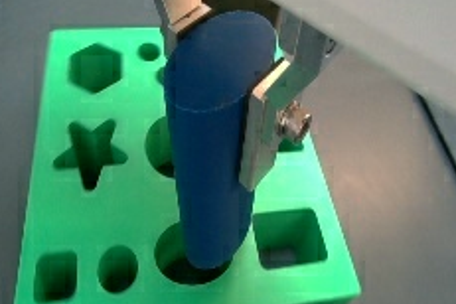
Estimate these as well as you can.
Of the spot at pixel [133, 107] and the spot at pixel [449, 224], the spot at pixel [133, 107] is higher.
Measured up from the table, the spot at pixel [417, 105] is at 0.0cm.
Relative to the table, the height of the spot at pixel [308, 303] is 4.8cm.
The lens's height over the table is 24.6cm.
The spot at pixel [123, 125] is 4.9cm above the table.
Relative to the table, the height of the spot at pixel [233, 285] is 4.9cm.
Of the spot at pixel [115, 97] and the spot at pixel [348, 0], the spot at pixel [115, 97] is lower.
